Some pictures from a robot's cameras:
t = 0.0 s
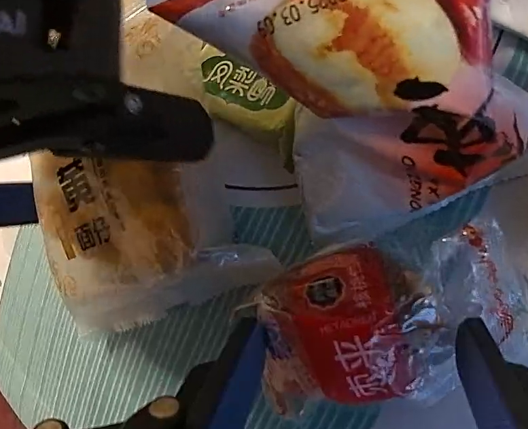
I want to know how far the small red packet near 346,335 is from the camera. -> 4.2 inches
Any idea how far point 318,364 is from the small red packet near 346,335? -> 0.5 inches
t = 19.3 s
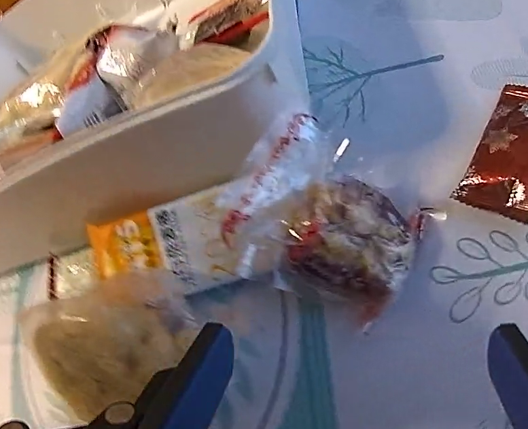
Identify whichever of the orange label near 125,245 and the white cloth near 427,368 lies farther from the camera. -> the orange label
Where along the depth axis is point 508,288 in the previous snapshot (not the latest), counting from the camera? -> 4.3 inches
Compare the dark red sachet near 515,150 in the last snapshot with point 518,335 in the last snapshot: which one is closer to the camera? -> point 518,335 in the last snapshot
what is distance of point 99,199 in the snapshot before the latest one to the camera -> 5.2 inches
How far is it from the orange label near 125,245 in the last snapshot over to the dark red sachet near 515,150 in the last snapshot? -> 7.3 inches
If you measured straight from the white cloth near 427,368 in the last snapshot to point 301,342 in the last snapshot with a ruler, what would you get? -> 2.2 inches
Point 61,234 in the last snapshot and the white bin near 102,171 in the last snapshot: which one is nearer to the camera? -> the white bin near 102,171 in the last snapshot
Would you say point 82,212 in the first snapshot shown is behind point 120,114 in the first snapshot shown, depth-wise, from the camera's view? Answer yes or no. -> yes
